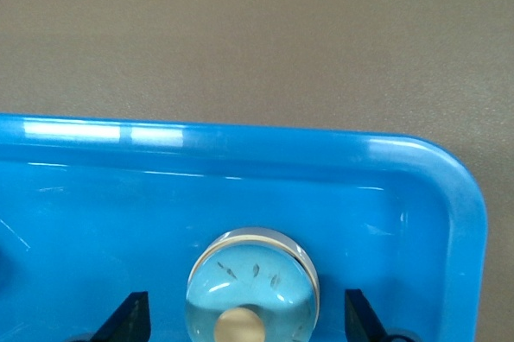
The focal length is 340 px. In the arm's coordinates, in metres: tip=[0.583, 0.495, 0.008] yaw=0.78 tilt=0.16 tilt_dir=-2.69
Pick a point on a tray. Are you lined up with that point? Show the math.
Tray: at (106, 207)
Going straight down, the gripper lands at: (246, 296)
Gap right in the picture ≈ -0.075 m
Gap up in the picture ≈ 0.042 m
Picture right, in the arm's axes = (cos(yaw), sin(yaw)) = (cos(0.78), sin(0.78)) = (0.711, 0.703)
Picture up, in the arm's axes = (-sin(yaw), cos(yaw)) = (-0.703, 0.711)
Move = gap right * picture right + gap up * picture up = -0.075 * (0.711, 0.703) + 0.042 * (-0.703, 0.711) = (-0.083, -0.023) m
Target = tip + move = (0.583, 0.495) + (-0.083, -0.023) = (0.500, 0.472) m
Length of the move = sqrt((-0.083)^2 + (-0.023)^2) = 0.086 m
Lined up (within 0.02 m)? 0.086 >= 0.02, so no
